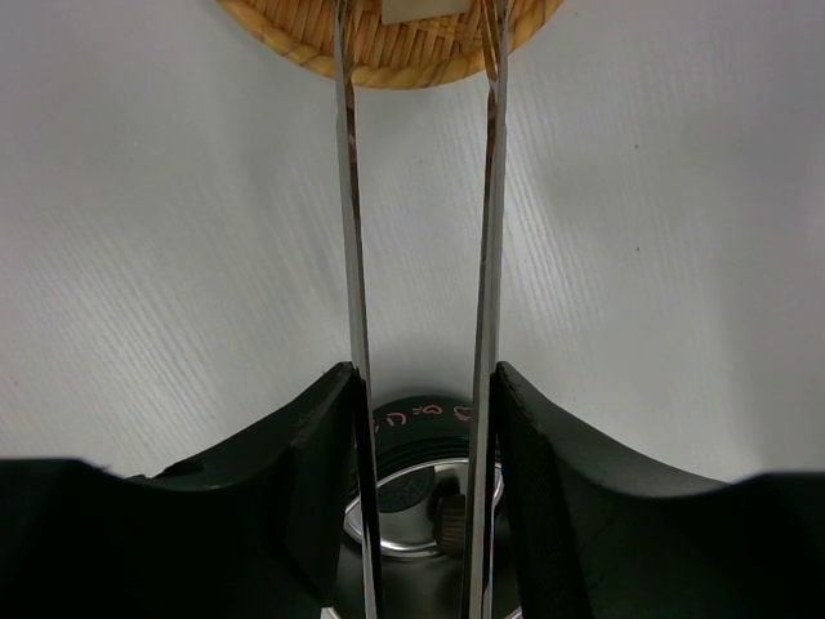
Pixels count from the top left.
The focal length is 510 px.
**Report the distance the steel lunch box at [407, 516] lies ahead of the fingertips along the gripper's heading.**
0.015m

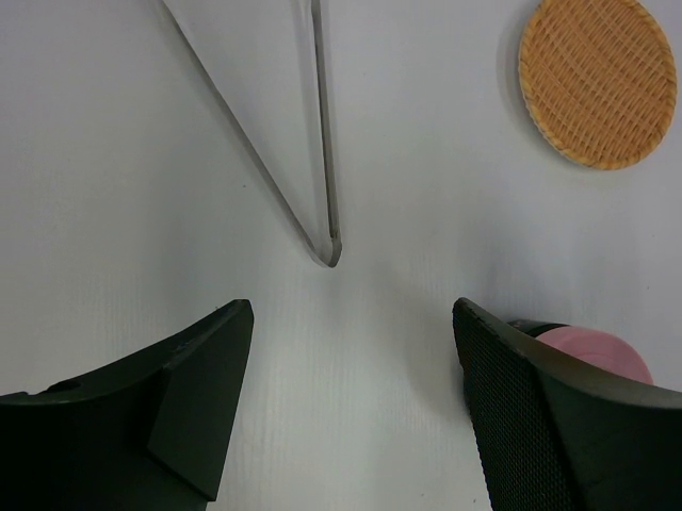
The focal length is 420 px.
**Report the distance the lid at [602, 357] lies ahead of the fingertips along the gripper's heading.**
0.061m

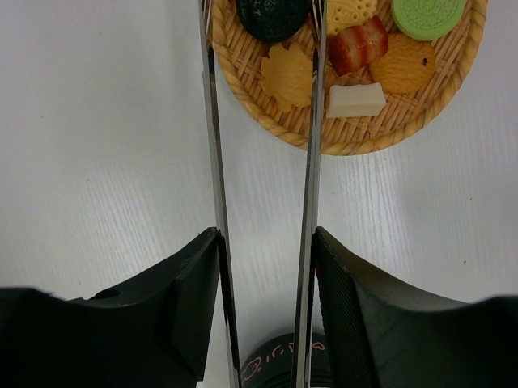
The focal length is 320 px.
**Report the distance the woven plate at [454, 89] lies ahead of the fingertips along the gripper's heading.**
0.111m

